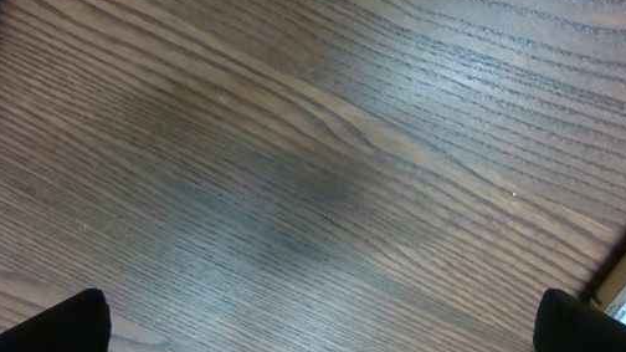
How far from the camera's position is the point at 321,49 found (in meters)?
0.187

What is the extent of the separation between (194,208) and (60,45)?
101 millimetres

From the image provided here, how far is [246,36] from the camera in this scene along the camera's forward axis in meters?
0.187

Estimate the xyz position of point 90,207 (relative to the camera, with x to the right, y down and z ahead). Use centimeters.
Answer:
(-11.7, 1.6, 21.2)

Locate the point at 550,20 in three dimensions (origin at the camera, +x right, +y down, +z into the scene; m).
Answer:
(0.108, -0.071, 0.180)

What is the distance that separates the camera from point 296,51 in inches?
7.39

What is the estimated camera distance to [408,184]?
202 mm

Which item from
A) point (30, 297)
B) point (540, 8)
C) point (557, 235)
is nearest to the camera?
point (540, 8)

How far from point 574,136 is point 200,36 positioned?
0.607 ft

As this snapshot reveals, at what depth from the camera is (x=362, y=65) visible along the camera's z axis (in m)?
0.188

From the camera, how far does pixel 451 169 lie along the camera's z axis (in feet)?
0.652

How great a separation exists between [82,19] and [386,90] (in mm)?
147

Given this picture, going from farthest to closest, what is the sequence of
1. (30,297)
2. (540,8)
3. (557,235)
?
(30,297)
(557,235)
(540,8)

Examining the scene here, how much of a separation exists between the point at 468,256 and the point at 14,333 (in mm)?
194

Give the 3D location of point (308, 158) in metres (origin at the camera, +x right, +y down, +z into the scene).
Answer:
(-0.002, -0.009, 0.200)

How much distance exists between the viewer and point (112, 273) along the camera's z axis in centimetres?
22.2

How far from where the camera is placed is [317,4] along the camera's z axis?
182 mm

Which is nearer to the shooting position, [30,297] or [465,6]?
[465,6]

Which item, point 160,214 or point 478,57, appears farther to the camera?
point 160,214

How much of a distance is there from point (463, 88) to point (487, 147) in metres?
0.031

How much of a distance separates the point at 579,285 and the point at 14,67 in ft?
1.010

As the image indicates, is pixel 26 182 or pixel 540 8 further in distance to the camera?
pixel 26 182

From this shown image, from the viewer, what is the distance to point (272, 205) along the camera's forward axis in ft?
0.680
